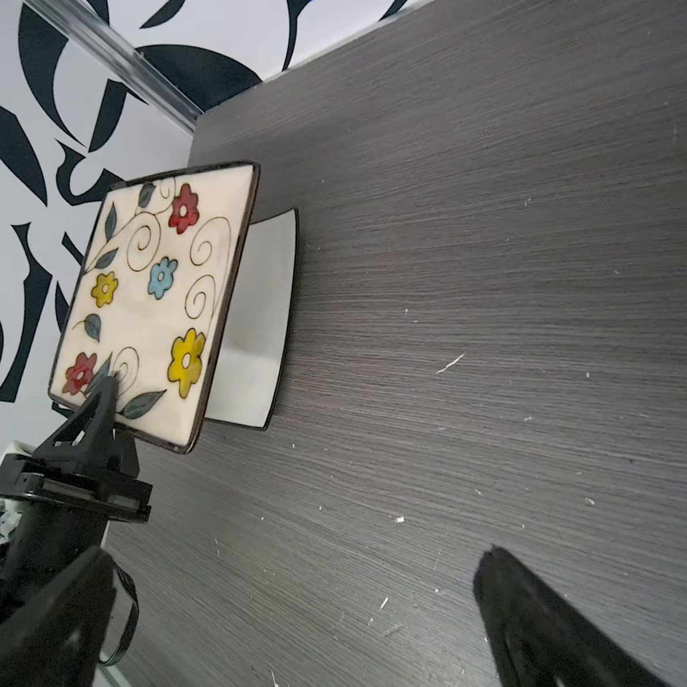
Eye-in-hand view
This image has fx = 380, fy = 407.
The gripper must shift which way to line up with the cream flowered square plate seen at (154, 298), left or right?
Answer: Left
Does the direction the gripper faces take it within 40 mm of the plain white square plate seen at (260, 321)?
Answer: No
The plain white square plate seen at (260, 321): how far in front of the fingers, along the direction the hand points, in mm?
Answer: 310 mm
How far must you still advance to be level with the cream flowered square plate seen at (154, 298), in mm?
Answer: 254 mm
